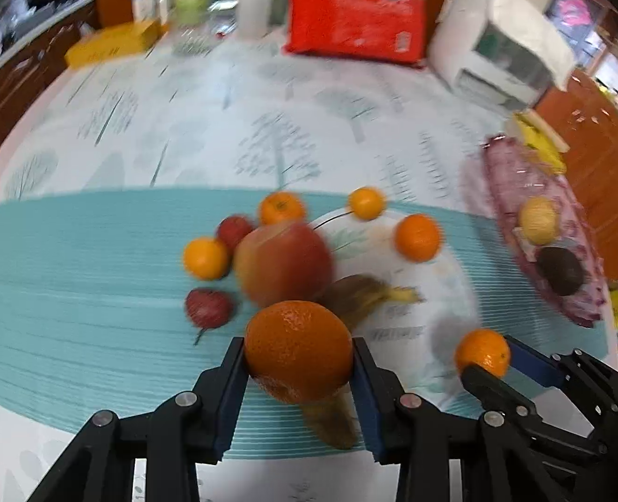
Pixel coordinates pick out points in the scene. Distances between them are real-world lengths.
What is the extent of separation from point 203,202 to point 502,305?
0.33 metres

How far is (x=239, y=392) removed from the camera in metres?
0.09

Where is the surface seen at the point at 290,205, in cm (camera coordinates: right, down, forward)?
(-1.4, -3.5, 22.1)

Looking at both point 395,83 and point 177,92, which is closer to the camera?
point 177,92

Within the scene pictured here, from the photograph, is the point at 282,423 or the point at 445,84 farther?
the point at 445,84

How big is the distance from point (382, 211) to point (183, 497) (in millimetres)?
254

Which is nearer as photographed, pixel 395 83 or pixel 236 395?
pixel 236 395

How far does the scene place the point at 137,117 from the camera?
28.7cm

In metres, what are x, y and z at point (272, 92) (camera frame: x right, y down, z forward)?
(-0.047, -0.217, 0.346)

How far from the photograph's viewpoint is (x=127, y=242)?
0.700 feet

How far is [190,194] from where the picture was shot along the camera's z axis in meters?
0.25

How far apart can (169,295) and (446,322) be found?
239mm

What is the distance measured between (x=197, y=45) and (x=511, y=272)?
0.58 metres

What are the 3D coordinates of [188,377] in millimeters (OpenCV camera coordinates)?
(-85, 89, 177)

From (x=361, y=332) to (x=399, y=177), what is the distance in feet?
0.61

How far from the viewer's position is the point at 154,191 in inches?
9.51

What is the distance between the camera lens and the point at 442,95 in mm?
464

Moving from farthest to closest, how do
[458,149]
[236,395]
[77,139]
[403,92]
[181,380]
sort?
[403,92]
[458,149]
[77,139]
[181,380]
[236,395]

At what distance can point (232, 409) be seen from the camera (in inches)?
2.99

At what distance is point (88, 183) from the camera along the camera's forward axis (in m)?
0.23

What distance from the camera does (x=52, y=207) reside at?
0.21m

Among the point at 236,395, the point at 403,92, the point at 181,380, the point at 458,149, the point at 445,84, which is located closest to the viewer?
the point at 236,395

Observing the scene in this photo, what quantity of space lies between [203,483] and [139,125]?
37.0cm
